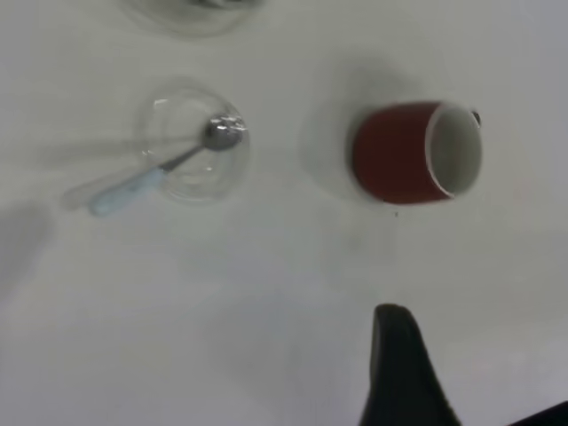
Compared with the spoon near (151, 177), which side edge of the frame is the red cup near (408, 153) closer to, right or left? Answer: right
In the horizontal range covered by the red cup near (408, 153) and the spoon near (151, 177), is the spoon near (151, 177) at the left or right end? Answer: left
